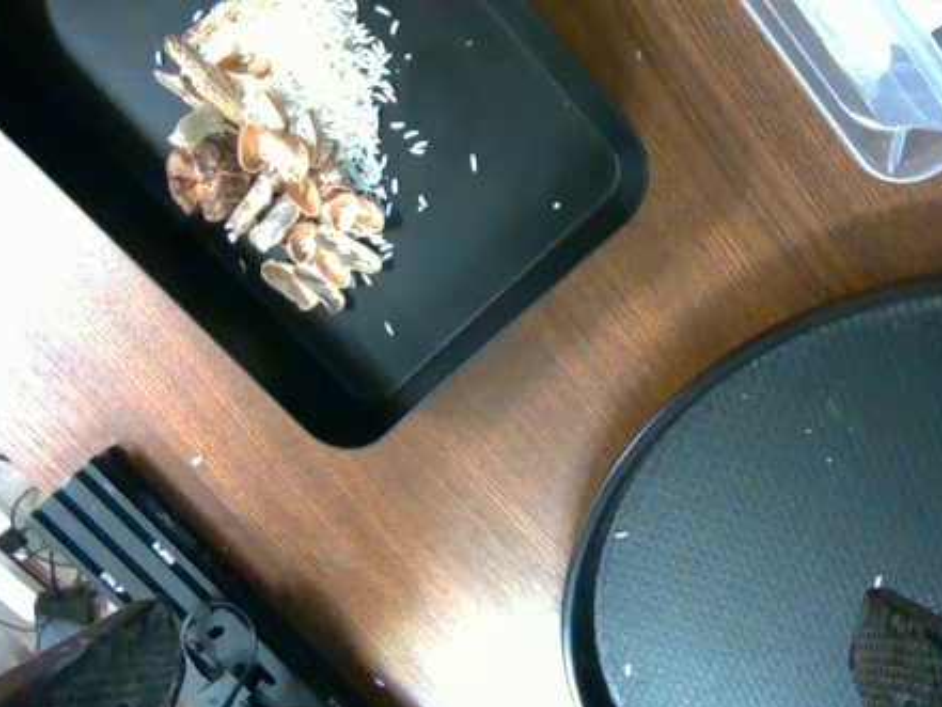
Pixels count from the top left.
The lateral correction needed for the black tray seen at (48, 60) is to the left.
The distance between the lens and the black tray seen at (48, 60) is 0.309 meters.
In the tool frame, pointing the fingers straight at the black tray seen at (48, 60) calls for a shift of 0.214 meters left and 0.068 meters up.
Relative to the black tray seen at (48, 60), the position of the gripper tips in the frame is lower.
